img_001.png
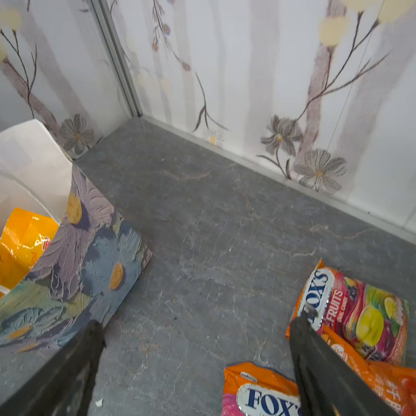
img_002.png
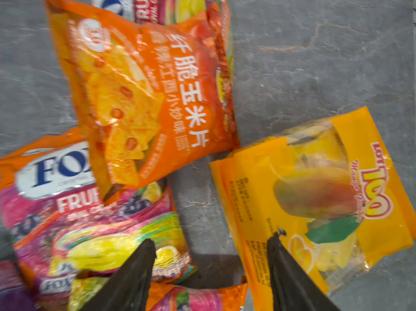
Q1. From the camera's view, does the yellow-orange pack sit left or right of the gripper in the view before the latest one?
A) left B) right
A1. A

